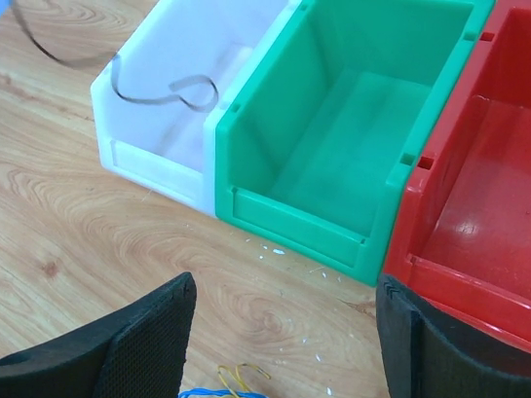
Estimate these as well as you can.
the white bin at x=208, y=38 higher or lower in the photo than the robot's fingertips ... higher
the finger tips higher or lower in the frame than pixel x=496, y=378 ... higher
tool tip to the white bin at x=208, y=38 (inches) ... 12
